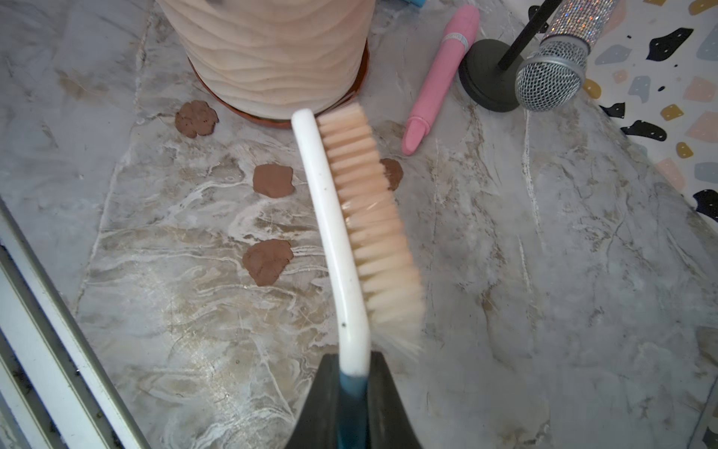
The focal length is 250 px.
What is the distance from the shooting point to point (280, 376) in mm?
243

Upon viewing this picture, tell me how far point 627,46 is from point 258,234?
0.59 m

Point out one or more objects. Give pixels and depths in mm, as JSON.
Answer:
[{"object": "stand", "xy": [486, 79], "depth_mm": 360}, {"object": "white brush", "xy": [350, 217], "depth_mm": 94}, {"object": "pink stick", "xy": [439, 82], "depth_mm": 329}, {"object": "pot", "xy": [267, 49], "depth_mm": 203}]

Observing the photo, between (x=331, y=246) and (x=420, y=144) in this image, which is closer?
(x=331, y=246)

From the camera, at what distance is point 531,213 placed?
0.34 m

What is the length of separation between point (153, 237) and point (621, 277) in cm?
57.3

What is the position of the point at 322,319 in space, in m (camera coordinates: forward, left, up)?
(0.262, 0.033, -0.094)

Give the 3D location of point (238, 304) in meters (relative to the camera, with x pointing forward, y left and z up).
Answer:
(0.252, 0.116, -0.077)

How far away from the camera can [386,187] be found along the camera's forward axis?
0.325 ft

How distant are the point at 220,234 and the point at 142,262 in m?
0.07

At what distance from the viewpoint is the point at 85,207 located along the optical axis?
9.84 inches

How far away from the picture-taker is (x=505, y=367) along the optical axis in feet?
0.93

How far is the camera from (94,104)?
276mm

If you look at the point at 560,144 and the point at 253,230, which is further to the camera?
the point at 560,144

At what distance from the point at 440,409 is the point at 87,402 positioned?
327 millimetres

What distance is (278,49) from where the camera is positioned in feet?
0.67

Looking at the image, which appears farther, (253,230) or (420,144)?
(420,144)

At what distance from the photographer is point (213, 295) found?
0.25 meters
